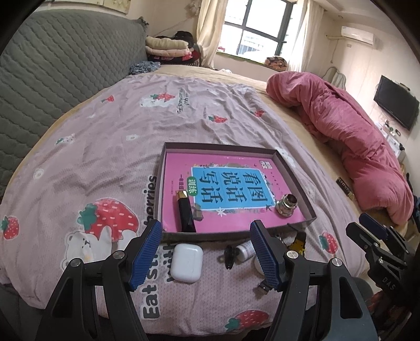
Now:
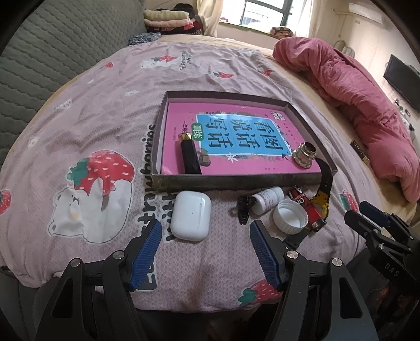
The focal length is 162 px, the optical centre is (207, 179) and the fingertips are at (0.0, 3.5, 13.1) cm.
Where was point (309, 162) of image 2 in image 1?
[290, 211]
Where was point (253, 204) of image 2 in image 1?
[237, 254]
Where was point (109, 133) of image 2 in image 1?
[113, 181]
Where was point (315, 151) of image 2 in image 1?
[296, 202]
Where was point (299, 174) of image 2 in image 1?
[278, 226]
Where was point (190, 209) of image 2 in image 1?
[186, 258]
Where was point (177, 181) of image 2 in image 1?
[176, 236]
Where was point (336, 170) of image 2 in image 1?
[314, 218]
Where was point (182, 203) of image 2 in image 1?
[180, 253]
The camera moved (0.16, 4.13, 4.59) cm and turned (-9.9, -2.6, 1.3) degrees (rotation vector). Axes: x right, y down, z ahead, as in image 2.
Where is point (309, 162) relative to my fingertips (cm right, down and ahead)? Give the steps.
Match in image 1: (290, 211)
Lens distortion: too large to triangulate
Estimated depth ≈ 24.3 cm
Right of the camera ≈ 17.9 cm
Down from the camera ≈ -3.1 cm
From the fingertips = (right, down, depth) - fingertips = (17.9, -3.1, 24.3) - (0.0, 3.5, 13.1) = (17.9, -6.6, 11.2) cm
Between the fingers? no
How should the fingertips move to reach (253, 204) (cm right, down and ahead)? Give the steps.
Match in image 1: (237, 254)
Lens distortion: too large to triangulate
Estimated depth ≈ 19.2 cm
Right of the camera ≈ 5.6 cm
Down from the camera ≈ 3.0 cm
From the fingertips = (right, down, depth) - fingertips = (5.6, 3.0, 19.2) - (0.0, 3.5, 13.1) = (5.6, -0.5, 6.1) cm
Between the fingers? no
